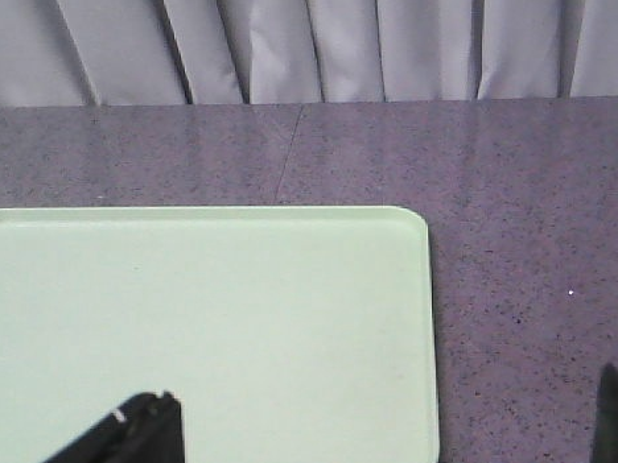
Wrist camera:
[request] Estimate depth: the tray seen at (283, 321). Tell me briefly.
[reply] Estimated at 43.0 cm.
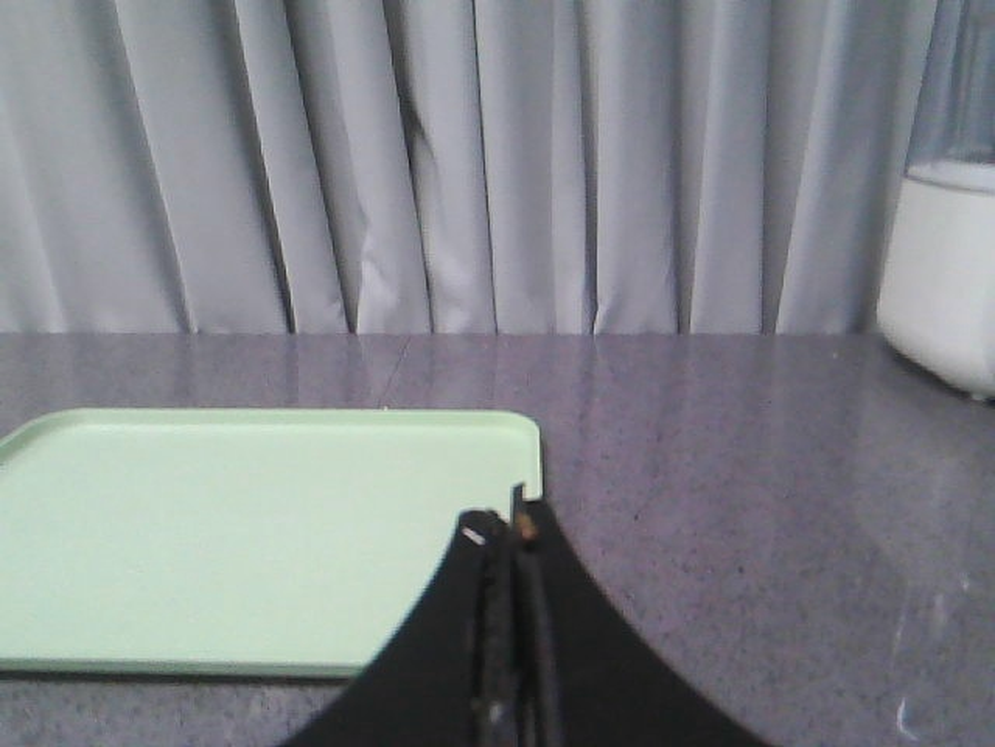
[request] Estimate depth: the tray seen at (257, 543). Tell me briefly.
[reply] Estimated at 43.0 cm.
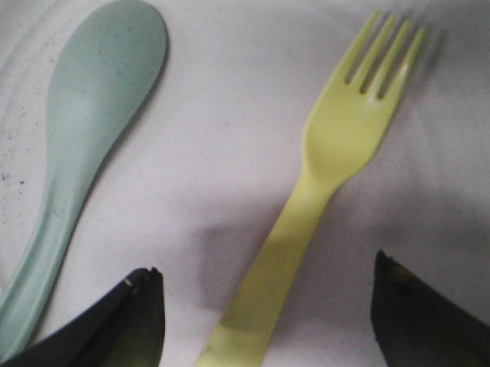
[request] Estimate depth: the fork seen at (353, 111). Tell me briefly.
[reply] Estimated at 13.3 cm.
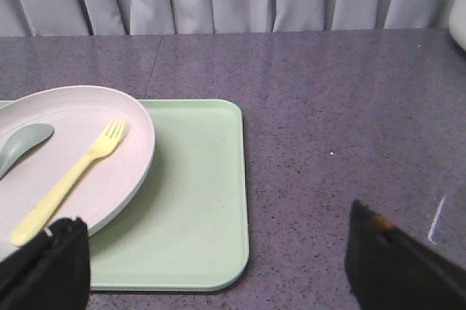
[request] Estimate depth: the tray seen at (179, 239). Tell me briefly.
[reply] Estimated at 35.9 cm.
